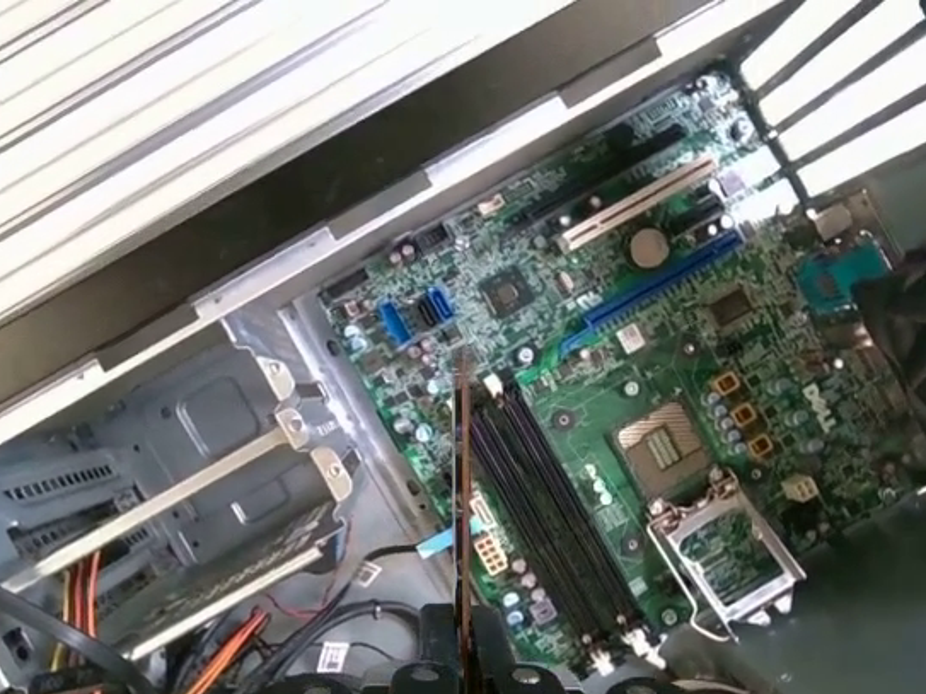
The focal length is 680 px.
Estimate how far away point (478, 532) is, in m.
0.346
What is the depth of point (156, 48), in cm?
34.6
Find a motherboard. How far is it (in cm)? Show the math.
Position in the image: (689, 413)
Edges: (438, 511), (886, 261)
Size in the image = sqrt((886 - 438)**2 + (511 - 261)**2) = 513 px
Physical size ~ 24.5 cm
Distance = focal length * physical size / size in the image = 680 * 24.5 / 513 = 32.5 cm
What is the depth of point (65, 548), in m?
0.210
